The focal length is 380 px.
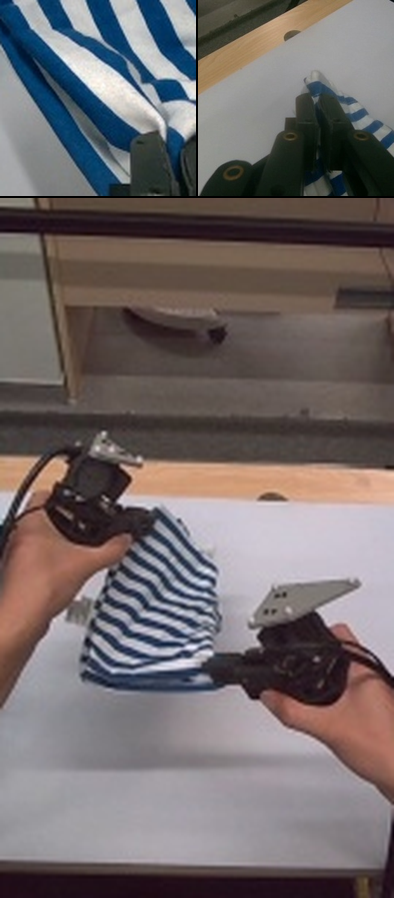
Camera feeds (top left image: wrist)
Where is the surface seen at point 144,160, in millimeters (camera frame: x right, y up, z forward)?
(12, -15, 91)

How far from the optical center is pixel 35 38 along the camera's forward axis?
0.490 ft

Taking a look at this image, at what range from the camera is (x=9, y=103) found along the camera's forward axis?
31.5cm

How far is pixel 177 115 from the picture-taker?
11.9 cm

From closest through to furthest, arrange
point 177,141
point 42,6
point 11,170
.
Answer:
point 177,141
point 42,6
point 11,170

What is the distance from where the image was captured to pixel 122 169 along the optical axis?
124 mm

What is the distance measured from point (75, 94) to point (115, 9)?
5.2 centimetres

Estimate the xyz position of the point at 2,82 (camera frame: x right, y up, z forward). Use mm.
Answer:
(-79, 12, 332)

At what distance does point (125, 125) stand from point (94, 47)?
0.136 ft

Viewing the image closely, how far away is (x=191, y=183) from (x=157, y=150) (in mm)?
17

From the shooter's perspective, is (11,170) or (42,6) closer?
(42,6)

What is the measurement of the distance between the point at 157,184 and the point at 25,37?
0.305 ft

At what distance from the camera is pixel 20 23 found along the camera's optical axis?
0.521 feet

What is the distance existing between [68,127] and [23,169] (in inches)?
5.86

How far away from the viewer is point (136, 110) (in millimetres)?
116

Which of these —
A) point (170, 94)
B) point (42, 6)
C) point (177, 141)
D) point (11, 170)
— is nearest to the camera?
point (177, 141)

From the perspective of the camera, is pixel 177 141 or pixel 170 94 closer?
pixel 177 141

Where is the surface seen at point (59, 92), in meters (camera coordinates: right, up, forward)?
(-0.014, 0.002, 0.144)

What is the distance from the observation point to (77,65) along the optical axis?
0.435 ft

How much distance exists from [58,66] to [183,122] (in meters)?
0.05

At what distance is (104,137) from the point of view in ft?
0.41

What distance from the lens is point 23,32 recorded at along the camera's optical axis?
155 millimetres

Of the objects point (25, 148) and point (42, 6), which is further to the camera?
point (25, 148)
